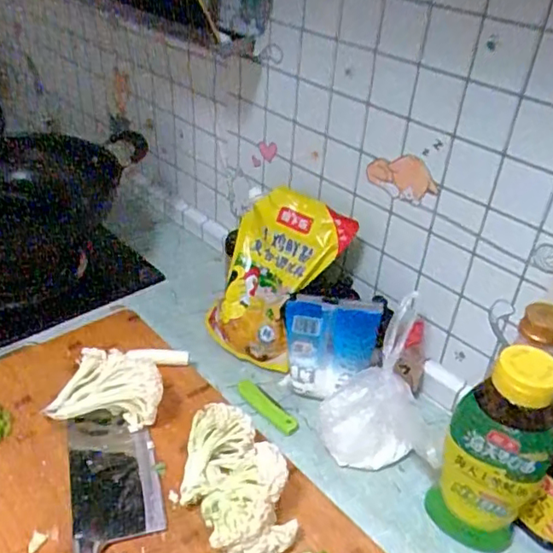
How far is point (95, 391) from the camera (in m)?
0.66
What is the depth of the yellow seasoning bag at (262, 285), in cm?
81.1
